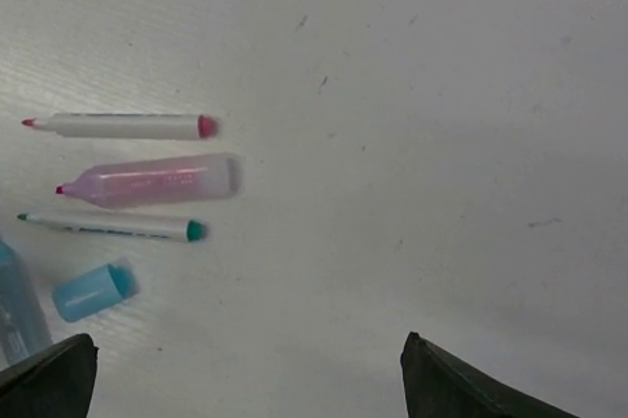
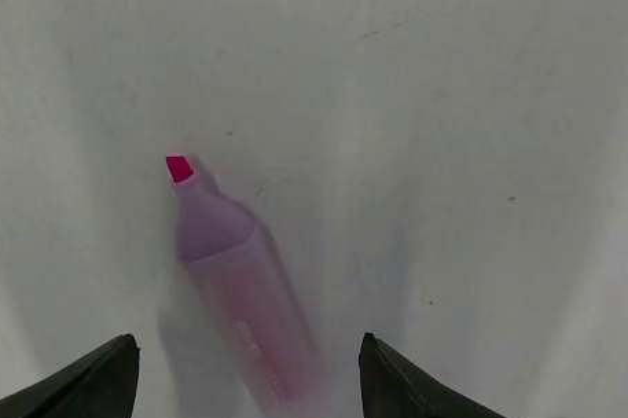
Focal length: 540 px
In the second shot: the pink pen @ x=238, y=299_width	26 millimeters
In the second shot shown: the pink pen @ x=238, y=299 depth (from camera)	157 millimeters
